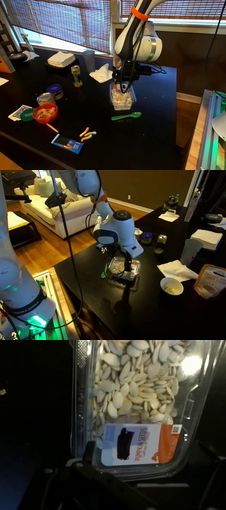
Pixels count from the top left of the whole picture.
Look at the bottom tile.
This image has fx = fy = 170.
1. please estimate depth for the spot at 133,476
Around 21.5 cm.
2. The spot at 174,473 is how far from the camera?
Around 22.7 cm.
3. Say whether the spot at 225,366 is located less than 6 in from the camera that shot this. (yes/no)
No.
